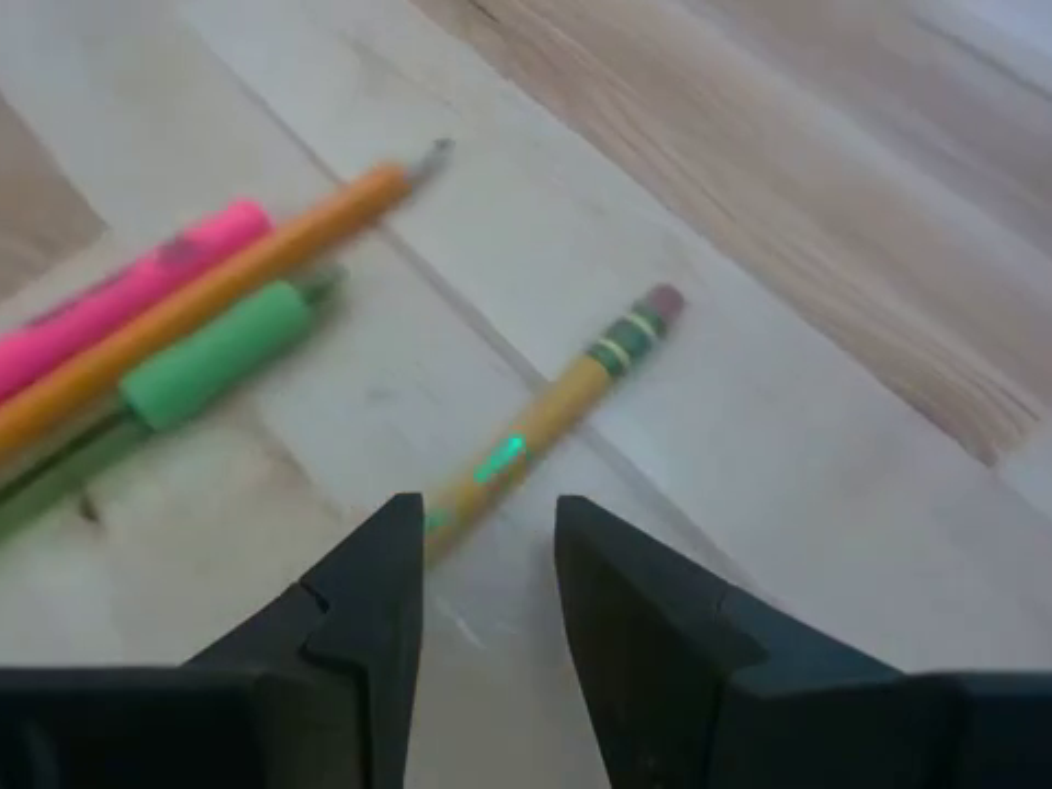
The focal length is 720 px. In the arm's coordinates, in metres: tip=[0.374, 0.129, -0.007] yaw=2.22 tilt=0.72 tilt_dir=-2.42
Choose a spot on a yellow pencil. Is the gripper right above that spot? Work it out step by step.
Yellow pencil: pixel (564, 406)
Going straight down, the gripper lands at: (491, 532)
Offset right in the picture ≈ 0.013 m
Offset up in the picture ≈ 0.022 m
Picture right, in the arm's axes = (cos(yaw), sin(yaw)) = (cos(2.22), sin(2.22)) = (-0.605, 0.797)
Picture up, in the arm's axes = (-sin(yaw), cos(yaw)) = (-0.797, -0.605)
Move = offset right · picture right + offset up · picture up = 0.013 · (-0.605, 0.797) + 0.022 · (-0.797, -0.605) = (-0.025, -0.003) m
New position = tip + move = (0.374, 0.129) + (-0.025, -0.003) = (0.349, 0.126) m
Length of the move = √((-0.025)² + (-0.003)²) = 0.025 m
Lined up (within 0.02 m)? 0.025 ≥ 0.02, so no
